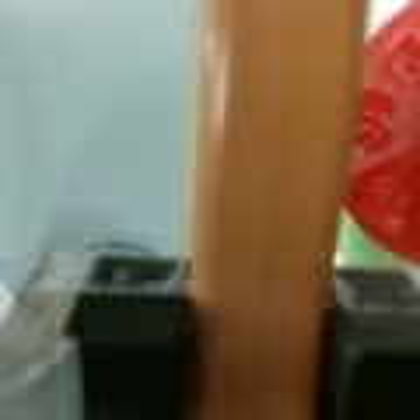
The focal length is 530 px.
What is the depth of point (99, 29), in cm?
29.3
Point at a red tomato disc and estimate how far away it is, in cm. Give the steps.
Position in the image: (383, 197)
Endpoints: (383, 29), (383, 246)
Apparent size = 246 − 29 = 217 px
True size ≈ 5.4 cm
Depth = focal length × true size ÷ apparent size = 530 × 5.4 ÷ 217 = 13.2 cm
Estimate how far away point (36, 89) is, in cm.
34.7
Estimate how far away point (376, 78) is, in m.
0.137
